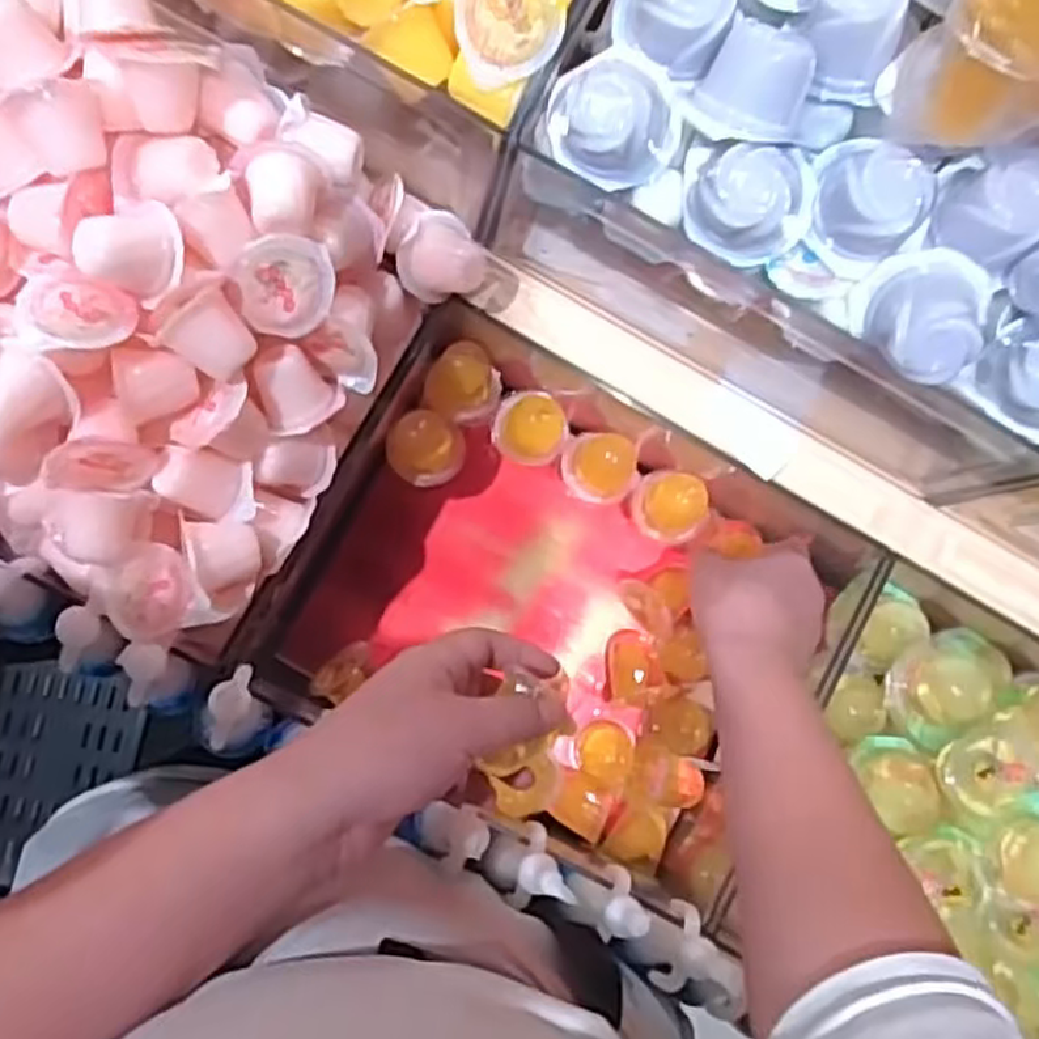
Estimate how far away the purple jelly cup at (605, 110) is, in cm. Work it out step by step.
Edges: (613, 47), (613, 191)
True span: about 6.3 cm
Span in the image = 191 - 47 = 144 px
Focal length: about 990 px
Depth = focal length * true span / span in the image = 990 * 6.3 / 144 = 43.3 cm
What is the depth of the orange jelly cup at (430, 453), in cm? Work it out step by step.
Edges: (385, 448), (466, 448)
True span: about 5.0 cm
Span in the image = 466 - 385 = 81 px
Depth = focal length * true span / span in the image = 990 * 5.0 / 81 = 61.1 cm
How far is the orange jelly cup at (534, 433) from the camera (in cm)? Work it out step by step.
Edges: (491, 429), (568, 429)
True span: about 4.8 cm
Span in the image = 568 - 491 = 77 px
Depth = focal length * true span / span in the image = 990 * 4.8 / 77 = 61.7 cm
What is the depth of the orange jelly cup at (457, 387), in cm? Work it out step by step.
Edges: (461, 340), (461, 424)
True span: about 5.3 cm
Span in the image = 424 - 340 = 84 px
Depth = focal length * true span / span in the image = 990 * 5.3 / 84 = 62.5 cm
